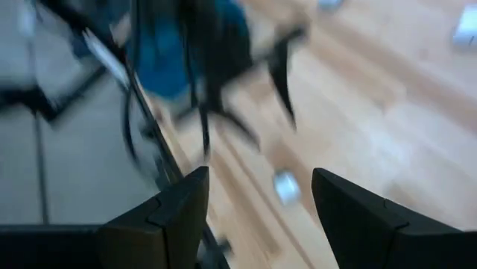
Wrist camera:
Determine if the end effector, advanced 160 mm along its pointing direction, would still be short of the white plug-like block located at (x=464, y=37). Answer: yep
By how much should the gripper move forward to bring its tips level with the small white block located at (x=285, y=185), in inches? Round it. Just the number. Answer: 8
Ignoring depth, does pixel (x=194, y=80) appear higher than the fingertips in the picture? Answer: yep
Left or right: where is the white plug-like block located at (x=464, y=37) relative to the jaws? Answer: right
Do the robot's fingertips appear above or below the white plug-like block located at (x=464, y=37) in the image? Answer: below
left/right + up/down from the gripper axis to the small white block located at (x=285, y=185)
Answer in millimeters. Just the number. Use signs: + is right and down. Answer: (58, 138)
